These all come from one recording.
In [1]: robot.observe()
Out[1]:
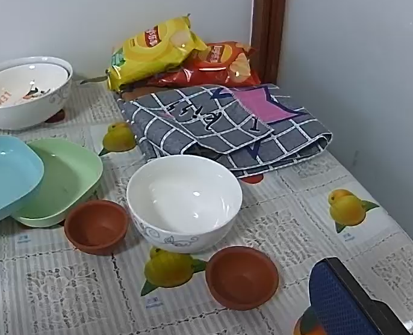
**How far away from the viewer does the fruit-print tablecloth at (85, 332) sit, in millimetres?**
312 millimeters.

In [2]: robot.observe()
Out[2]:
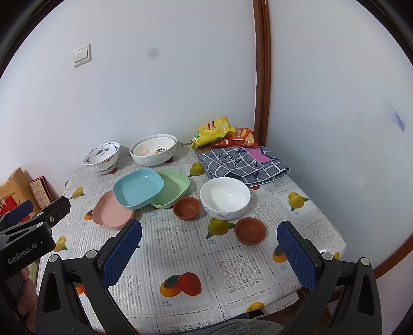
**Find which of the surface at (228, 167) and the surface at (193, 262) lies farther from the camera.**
The surface at (228, 167).

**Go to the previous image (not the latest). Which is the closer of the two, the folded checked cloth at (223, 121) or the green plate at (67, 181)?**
The green plate.

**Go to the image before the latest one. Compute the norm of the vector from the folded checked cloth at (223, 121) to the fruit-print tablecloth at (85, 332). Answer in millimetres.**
356 millimeters.

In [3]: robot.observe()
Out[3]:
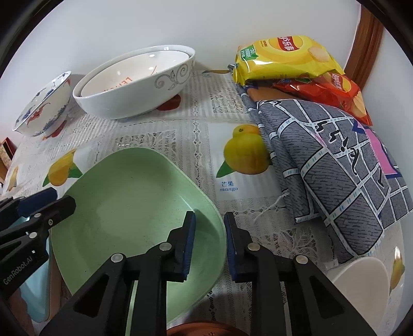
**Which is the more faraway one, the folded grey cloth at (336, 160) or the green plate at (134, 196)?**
The green plate.

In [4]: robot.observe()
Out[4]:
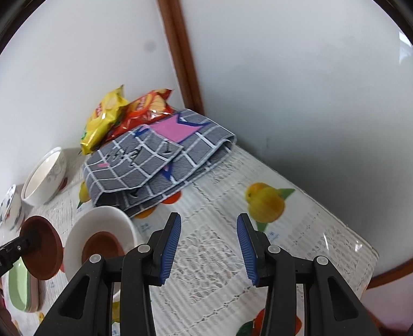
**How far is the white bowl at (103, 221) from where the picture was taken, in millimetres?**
179 millimeters.

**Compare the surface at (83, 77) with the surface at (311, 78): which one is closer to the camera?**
The surface at (311, 78).

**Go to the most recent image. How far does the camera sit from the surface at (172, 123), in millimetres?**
317 millimeters.

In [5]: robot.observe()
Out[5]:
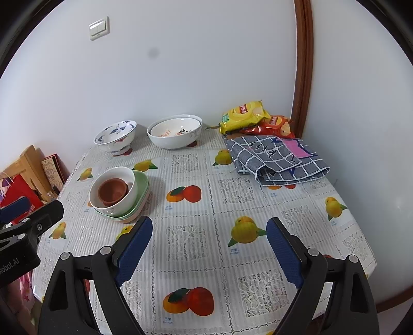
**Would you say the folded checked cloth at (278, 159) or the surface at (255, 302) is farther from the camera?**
The folded checked cloth at (278, 159).

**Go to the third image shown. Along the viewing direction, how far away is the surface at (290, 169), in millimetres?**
128 millimeters.

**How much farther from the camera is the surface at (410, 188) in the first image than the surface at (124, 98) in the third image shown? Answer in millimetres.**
420 millimeters.

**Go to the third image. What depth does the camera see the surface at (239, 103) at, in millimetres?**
218 millimeters.

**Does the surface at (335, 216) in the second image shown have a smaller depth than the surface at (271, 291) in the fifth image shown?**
Nope.

